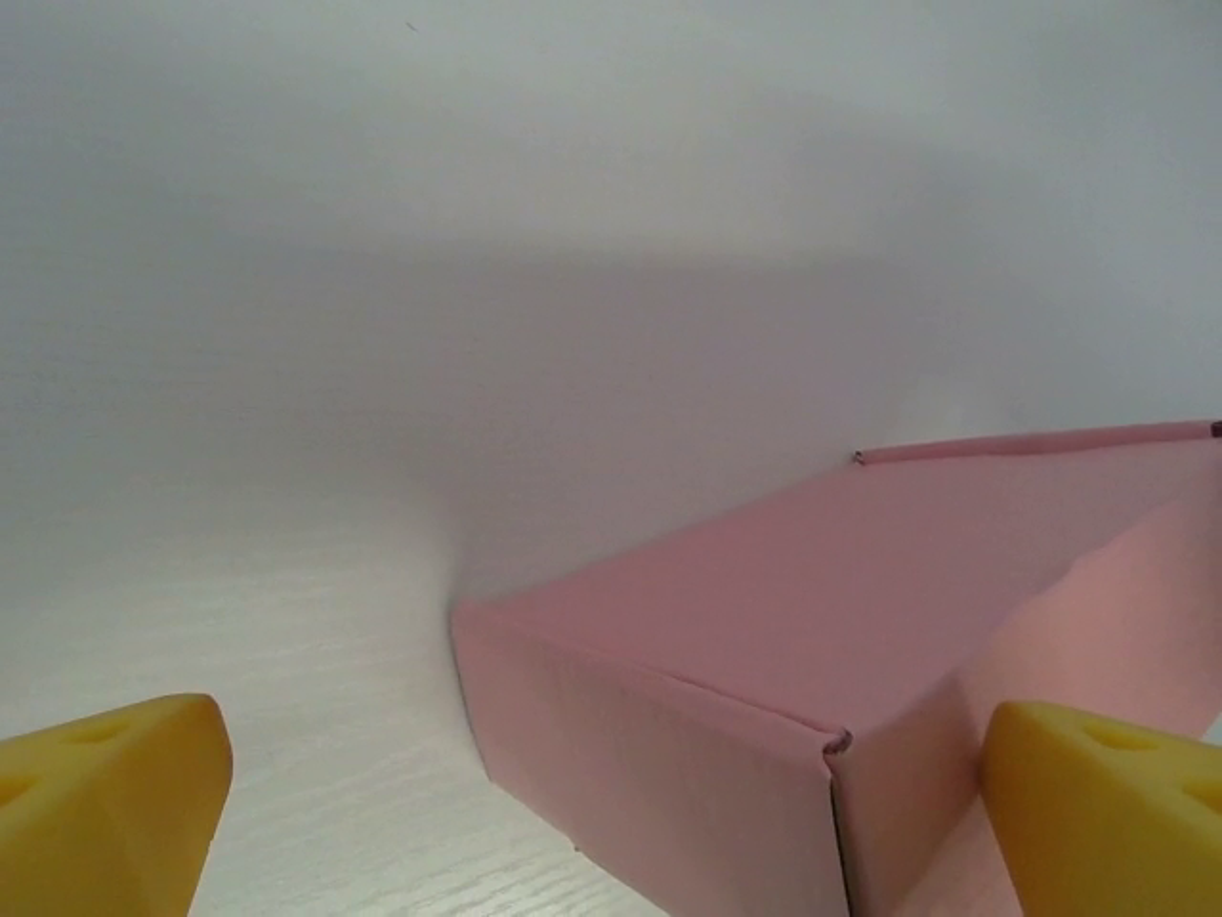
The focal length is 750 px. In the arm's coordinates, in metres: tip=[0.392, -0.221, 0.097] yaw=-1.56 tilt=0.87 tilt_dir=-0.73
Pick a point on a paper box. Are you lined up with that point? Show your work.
Paper box: at (745, 705)
Spot straight below the gripper: (375, 666)
Error right in the image: about 0.020 m
Error up in the image: about 0.002 m
Image right, in the arm's axes = (cos(yaw), sin(yaw)) = (cos(-1.56), sin(-1.56)) = (0.011, -1.000)
Image up, in the arm's axes = (-sin(yaw), cos(yaw)) = (1.000, 0.011)
Move = error right * image right + error up * image up = 0.020 * (0.011, -1.000) + 0.002 * (1.000, 0.011) = (0.002, -0.020) m
New position = tip + move = (0.392, -0.221) + (0.002, -0.020) = (0.394, -0.241) m
Distance to move = sqrt(0.002^2 + (-0.020)^2) = 0.02010 m
Lined up (within 0.02 m)? 0.02010 >= 0.02, so no
